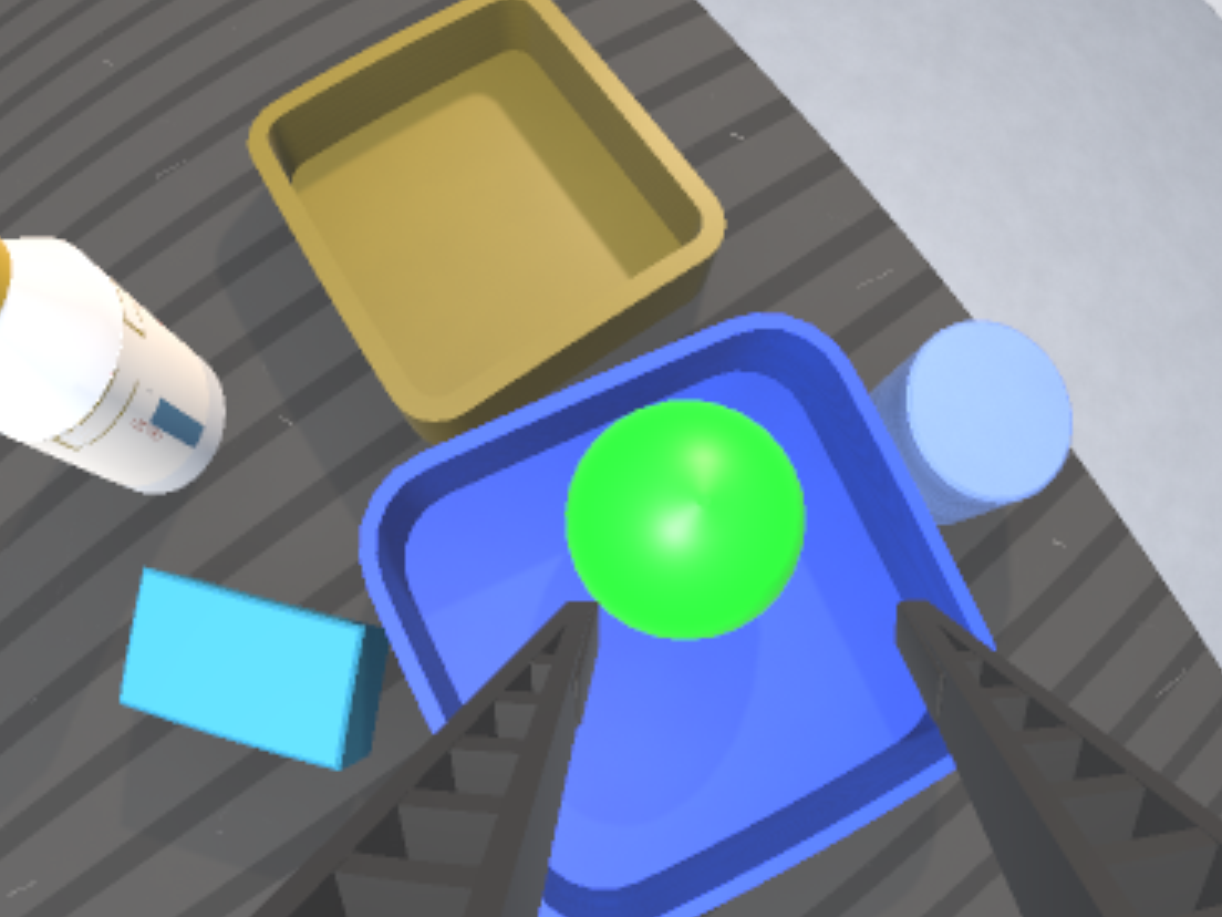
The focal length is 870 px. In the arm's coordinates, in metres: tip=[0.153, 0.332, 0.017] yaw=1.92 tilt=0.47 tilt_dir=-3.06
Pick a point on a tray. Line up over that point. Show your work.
Tray: at (695, 719)
Where the gripper would land: (689, 630)
Offset right in the image: about 0.008 m
Offset up in the image: about -0.027 m
Image right, in the arm's axes = (cos(yaw), sin(yaw)) = (cos(1.92), sin(1.92)) = (-0.342, 0.940)
Image up, in the arm's axes = (-sin(yaw), cos(yaw)) = (-0.940, -0.342)
Move = offset right * image right + offset up * image up = 0.008 * (-0.342, 0.940) + (-0.027) * (-0.940, -0.342) = (0.023, 0.017) m
New position = tip + move = (0.153, 0.332) + (0.023, 0.017) = (0.176, 0.349) m
Distance to move = sqrt(0.023^2 + 0.017^2) = 0.029 m
Already lined up (within 0.02 m)? 0.029 >= 0.02, so no
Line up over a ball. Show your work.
Ball: at (685, 519)
Where the gripper would land: (689, 630)
Offset right in the image: about -0.003 m
Offset up in the image: about 0.026 m
Image right, in the arm's axes = (cos(yaw), sin(yaw)) = (cos(1.92), sin(1.92)) = (-0.342, 0.940)
Image up, in the arm's axes = (-sin(yaw), cos(yaw)) = (-0.940, -0.342)
Move = offset right * image right + offset up * image up = -0.003 * (-0.342, 0.940) + 0.026 * (-0.940, -0.342) = (-0.023, -0.012) m
New position = tip + move = (0.153, 0.332) + (-0.023, -0.012) = (0.130, 0.320) m
Distance to move = sqrt((-0.023)^2 + (-0.012)^2) = 0.026 m
Already lined up (within 0.02 m)? 0.026 >= 0.02, so no
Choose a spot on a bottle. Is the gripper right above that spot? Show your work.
Bottle: at (58, 353)
Where the gripper would land: (689, 630)
Offset right in the image: about -0.157 m
Offset up in the image: about 0.053 m
Image right, in the arm's axes = (cos(yaw), sin(yaw)) = (cos(1.92), sin(1.92)) = (-0.342, 0.940)
Image up, in the arm's axes = (-sin(yaw), cos(yaw)) = (-0.940, -0.342)
Move = offset right * image right + offset up * image up = -0.157 * (-0.342, 0.940) + 0.053 * (-0.940, -0.342) = (0.004, -0.166) m
New position = tip + move = (0.153, 0.332) + (0.004, -0.166) = (0.157, 0.166) m
Distance to move = sqrt(0.004^2 + (-0.166)^2) = 0.166 m
Lined up (within 0.02 m)? 0.166 >= 0.02, so no
